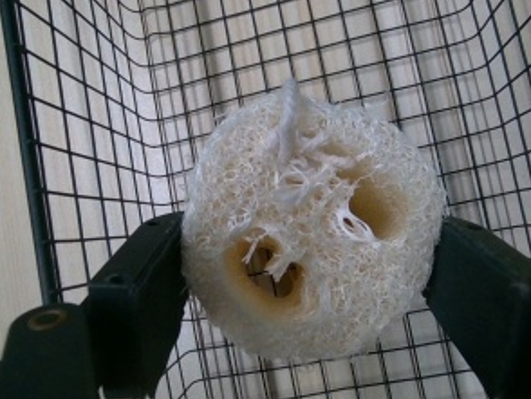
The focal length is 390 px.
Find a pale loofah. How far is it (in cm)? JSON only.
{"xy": [315, 204], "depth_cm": 8.2}
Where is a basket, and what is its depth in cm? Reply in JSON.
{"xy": [118, 55], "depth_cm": 18.7}
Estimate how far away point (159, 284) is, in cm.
7.6
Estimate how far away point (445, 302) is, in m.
0.09
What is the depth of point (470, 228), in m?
0.09
